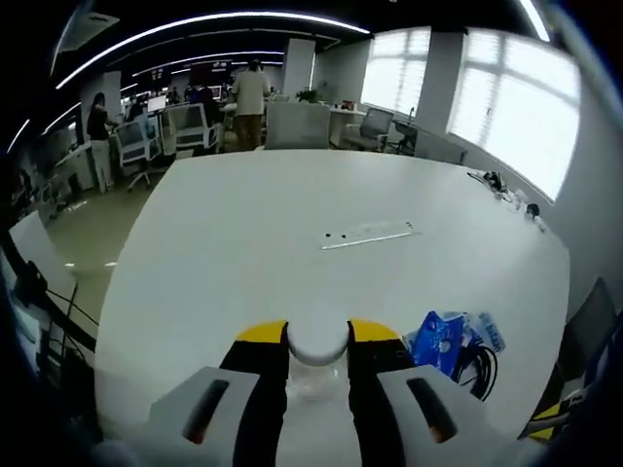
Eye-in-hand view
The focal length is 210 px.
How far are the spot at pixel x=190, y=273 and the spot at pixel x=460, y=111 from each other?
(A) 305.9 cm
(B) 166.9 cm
A
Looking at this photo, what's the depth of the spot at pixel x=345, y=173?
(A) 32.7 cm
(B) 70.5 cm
B
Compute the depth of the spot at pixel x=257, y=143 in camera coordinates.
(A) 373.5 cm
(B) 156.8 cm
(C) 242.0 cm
C
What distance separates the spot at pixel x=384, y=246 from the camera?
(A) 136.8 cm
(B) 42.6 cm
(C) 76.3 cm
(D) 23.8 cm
B
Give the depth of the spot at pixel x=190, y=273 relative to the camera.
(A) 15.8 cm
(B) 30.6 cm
B
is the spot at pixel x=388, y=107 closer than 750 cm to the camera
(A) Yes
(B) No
A
